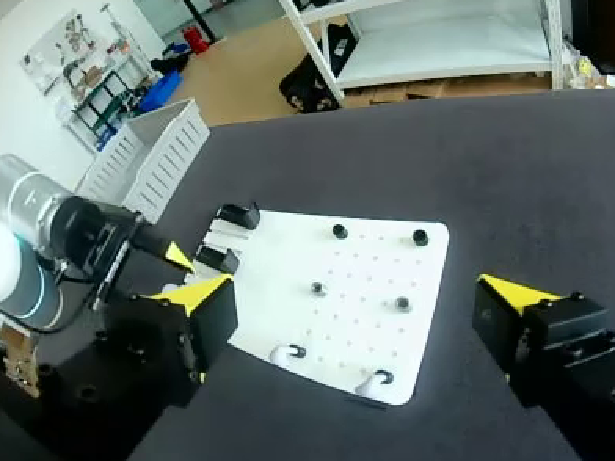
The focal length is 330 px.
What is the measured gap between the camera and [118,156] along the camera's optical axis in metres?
0.73

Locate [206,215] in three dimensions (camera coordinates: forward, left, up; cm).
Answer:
(46.6, 14.7, 1.7)

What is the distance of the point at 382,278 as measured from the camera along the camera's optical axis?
28.1 cm

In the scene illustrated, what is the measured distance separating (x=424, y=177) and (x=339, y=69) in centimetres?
155.4

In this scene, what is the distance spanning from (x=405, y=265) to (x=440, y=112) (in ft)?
0.65

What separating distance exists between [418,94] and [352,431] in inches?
59.45

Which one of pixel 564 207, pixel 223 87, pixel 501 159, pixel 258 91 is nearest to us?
pixel 564 207

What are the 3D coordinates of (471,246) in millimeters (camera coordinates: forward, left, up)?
(256, -136, -18)

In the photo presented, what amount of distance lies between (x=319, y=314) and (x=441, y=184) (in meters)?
0.17

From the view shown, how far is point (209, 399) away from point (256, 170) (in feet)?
1.01

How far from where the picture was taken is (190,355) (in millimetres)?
78

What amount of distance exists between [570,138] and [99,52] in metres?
4.95

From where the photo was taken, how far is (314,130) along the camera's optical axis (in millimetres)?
445

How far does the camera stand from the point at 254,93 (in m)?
2.33

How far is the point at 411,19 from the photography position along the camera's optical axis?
1.51m

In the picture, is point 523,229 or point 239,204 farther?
point 239,204

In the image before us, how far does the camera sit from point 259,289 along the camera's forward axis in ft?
1.13

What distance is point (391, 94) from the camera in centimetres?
149.8

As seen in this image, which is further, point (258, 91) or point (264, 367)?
point (258, 91)

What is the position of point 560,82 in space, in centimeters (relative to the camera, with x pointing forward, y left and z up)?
(97.8, -104.6, 58.2)

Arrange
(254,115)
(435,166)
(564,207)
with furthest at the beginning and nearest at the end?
(254,115) > (435,166) > (564,207)

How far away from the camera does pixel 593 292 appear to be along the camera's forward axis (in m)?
0.18

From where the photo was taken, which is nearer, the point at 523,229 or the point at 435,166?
the point at 523,229
